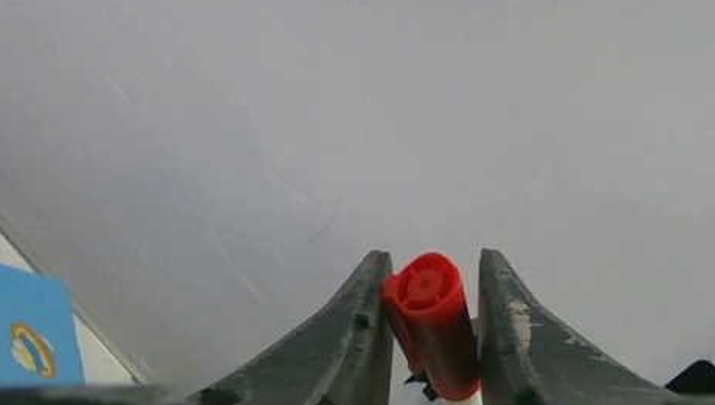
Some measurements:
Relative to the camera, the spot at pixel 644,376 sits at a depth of 722 millimetres.
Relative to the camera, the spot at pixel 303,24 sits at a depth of 691 millimetres.
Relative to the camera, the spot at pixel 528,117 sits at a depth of 671 millimetres.
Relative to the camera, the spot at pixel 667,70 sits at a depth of 632 millimetres.
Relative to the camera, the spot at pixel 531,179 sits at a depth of 687 millimetres.
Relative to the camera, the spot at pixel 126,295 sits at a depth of 809 millimetres.
